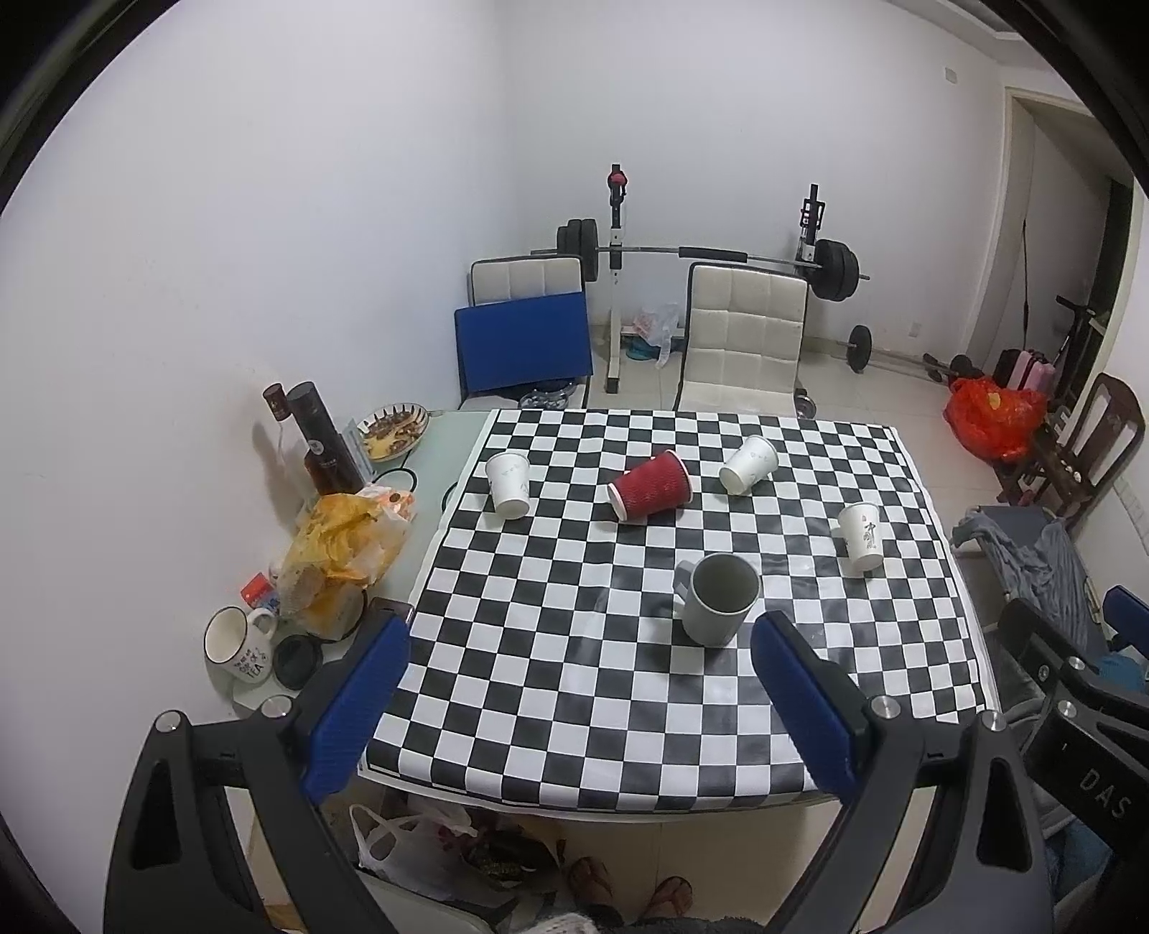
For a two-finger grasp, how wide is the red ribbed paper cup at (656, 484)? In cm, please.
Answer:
7 centimeters
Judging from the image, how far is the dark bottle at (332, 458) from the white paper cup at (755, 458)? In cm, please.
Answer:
68 centimeters
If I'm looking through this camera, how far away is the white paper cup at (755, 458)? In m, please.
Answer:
0.67 meters
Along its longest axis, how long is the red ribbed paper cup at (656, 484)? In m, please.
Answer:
0.12 meters
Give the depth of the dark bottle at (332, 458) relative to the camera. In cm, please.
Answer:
62 centimeters
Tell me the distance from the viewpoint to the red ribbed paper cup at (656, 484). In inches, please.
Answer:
25 inches
